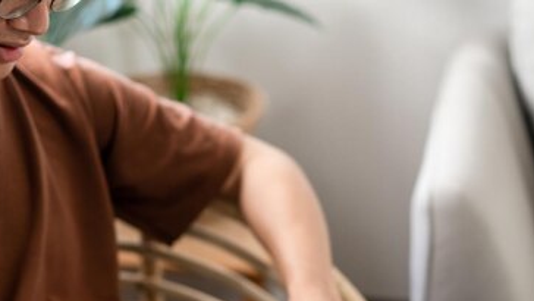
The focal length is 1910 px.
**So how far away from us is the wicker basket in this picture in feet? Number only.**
8.9

